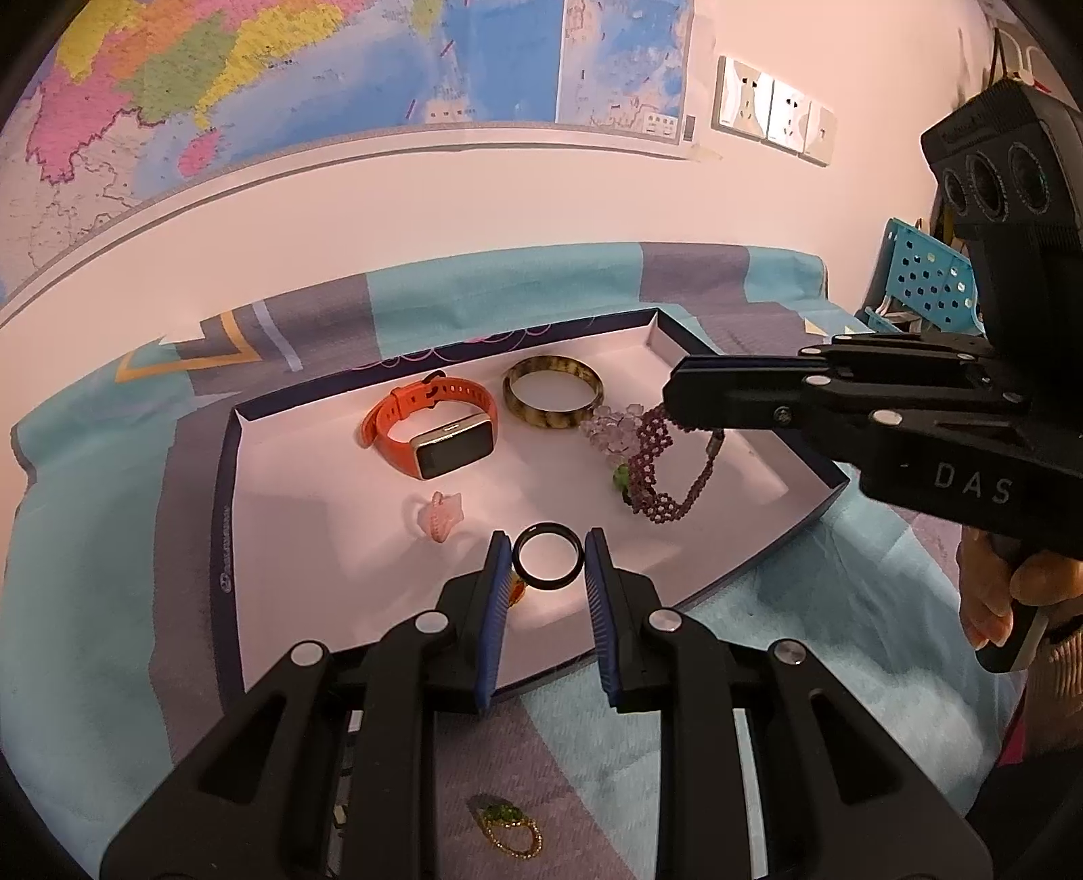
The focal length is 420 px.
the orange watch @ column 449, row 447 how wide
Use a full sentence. A gripper closing on the orange watch @ column 449, row 447 needs an opening of about 69 millimetres.
